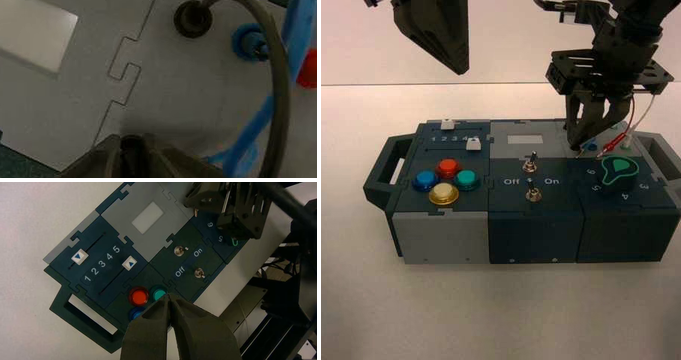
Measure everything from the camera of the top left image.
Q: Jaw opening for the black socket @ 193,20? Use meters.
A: 0.014m.
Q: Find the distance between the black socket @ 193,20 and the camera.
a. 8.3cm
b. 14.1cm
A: b
